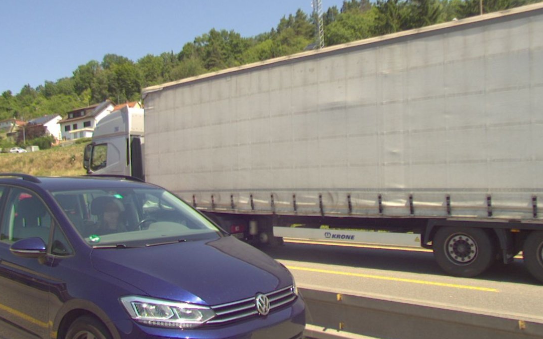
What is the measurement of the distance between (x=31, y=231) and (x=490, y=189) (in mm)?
6528

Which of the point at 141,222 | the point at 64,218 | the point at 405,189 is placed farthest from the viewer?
the point at 405,189

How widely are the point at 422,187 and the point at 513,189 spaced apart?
133cm

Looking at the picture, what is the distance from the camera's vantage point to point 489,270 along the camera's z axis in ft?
27.1

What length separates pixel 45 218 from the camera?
5.76m

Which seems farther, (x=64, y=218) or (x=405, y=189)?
(x=405, y=189)

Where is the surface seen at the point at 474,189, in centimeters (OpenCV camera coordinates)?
(311, 30, 800)

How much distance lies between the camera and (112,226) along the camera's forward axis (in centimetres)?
483

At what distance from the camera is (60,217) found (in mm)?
5569

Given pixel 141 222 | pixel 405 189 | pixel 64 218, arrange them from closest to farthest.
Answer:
pixel 141 222 → pixel 64 218 → pixel 405 189

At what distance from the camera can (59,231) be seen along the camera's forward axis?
5496 millimetres

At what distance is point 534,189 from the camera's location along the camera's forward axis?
24.7 feet

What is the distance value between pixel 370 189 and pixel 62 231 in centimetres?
540

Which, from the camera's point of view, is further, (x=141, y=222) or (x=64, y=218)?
(x=64, y=218)

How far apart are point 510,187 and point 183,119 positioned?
716 cm

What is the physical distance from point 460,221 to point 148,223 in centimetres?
538

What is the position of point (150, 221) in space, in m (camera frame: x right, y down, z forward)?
(-1.31, 0.55, 5.33)

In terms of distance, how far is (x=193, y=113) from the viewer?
11.7 metres

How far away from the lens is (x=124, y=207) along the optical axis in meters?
5.29

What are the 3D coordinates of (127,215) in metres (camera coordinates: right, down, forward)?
(-1.53, 0.48, 5.21)

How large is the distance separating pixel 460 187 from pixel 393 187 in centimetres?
109

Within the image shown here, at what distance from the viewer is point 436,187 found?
834cm

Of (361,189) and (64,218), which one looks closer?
(64,218)
